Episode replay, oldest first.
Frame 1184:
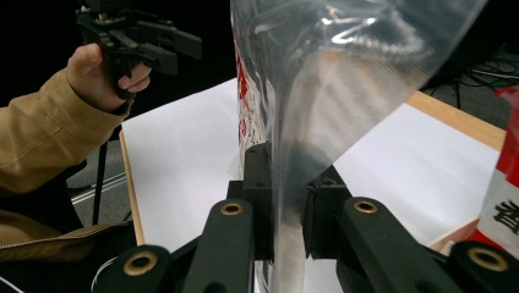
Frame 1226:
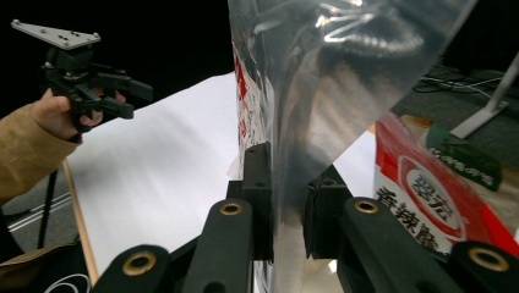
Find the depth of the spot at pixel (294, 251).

Approximately 9.2 centimeters

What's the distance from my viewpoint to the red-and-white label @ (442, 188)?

Approximately 20.7 centimeters

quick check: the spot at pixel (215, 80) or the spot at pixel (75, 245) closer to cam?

The spot at pixel (75, 245)

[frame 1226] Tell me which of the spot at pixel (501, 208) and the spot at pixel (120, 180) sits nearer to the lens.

The spot at pixel (501, 208)

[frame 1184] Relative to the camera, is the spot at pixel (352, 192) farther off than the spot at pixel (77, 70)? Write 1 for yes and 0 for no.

1

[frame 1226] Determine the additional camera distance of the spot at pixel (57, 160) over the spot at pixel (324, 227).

Approximately 37.1 centimeters

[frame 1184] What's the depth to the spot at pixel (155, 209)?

Approximately 41.1 centimeters

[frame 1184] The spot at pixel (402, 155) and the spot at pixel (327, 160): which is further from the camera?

The spot at pixel (402, 155)

